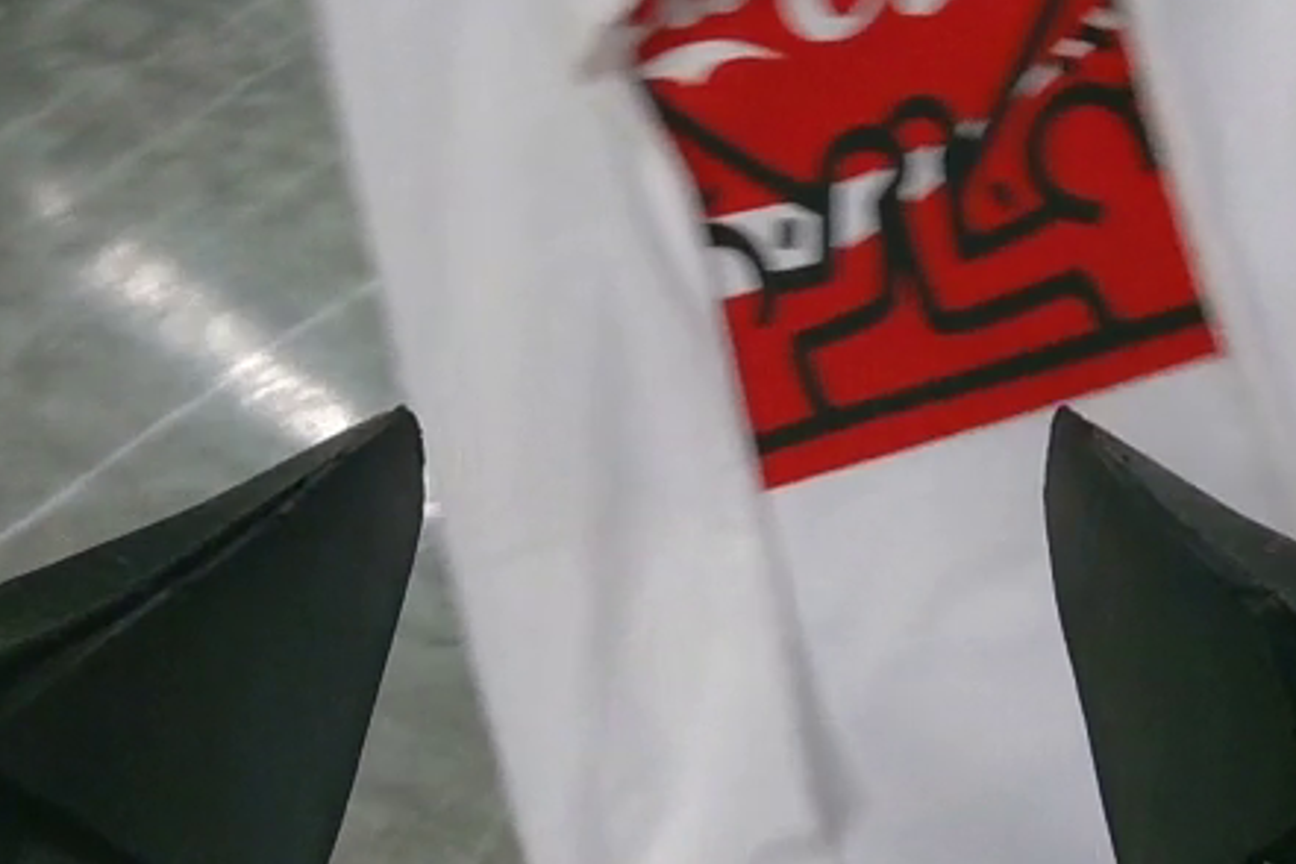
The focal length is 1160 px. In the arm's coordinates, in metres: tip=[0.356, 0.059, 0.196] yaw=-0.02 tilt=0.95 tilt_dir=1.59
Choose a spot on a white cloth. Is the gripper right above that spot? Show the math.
White cloth: at (789, 733)
Spot straight below the gripper: (795, 410)
Offset right in the image ≈ -0.002 m
Offset up in the image ≈ -0.092 m
Image right, in the arm's axes = (cos(yaw), sin(yaw)) = (cos(-0.02), sin(-0.02)) = (1.000, -0.020)
Image up, in the arm's axes = (-sin(yaw), cos(yaw)) = (0.020, 1.000)
Move = offset right × image right + offset up × image up = -0.002 × (1.000, -0.020) + (-0.092) × (0.020, 1.000) = (-0.004, -0.092) m
New position = tip + move = (0.356, 0.059) + (-0.004, -0.092) = (0.352, -0.033) m
Length of the move = √((-0.004)² + (-0.092)²) = 0.092 m
Lined up (within 0.02 m)? 0.092 ≥ 0.02, so no
